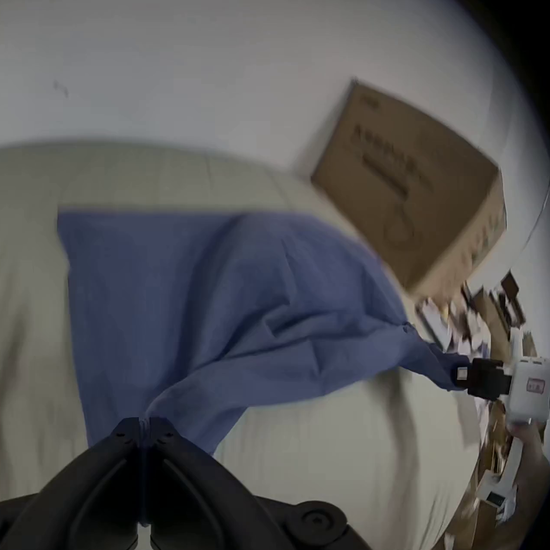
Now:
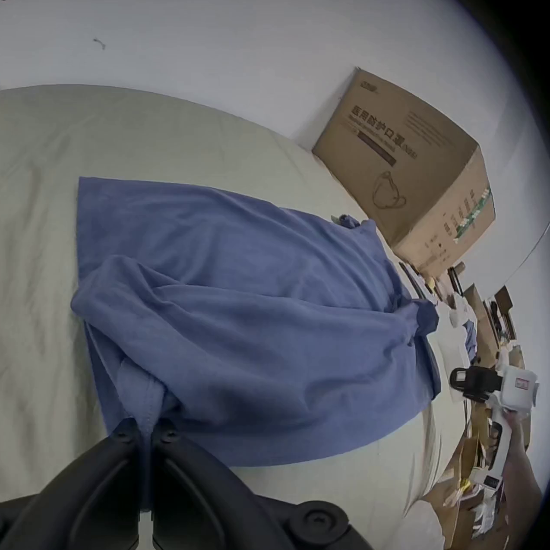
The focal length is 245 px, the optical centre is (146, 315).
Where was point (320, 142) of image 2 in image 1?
[319, 168]
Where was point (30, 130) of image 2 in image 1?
out of view
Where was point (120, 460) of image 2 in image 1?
on the gripper
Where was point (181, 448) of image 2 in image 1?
on the gripper
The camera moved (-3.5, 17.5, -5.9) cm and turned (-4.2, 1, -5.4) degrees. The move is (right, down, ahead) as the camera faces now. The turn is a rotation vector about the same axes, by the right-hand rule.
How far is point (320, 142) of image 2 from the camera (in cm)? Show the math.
In image 1: (319, 168)
Lens distortion: too large to triangulate
Estimated depth ≈ 69.4 cm
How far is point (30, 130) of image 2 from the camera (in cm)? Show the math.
In image 1: out of view, so can't triangulate
Estimated depth ≈ 31.4 cm
